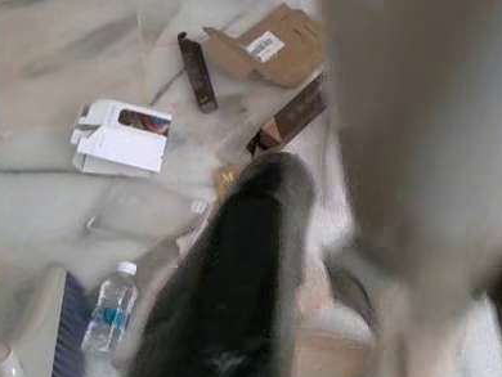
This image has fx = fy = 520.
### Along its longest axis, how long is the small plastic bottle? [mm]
126 millimeters

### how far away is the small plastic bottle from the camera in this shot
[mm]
737 millimeters

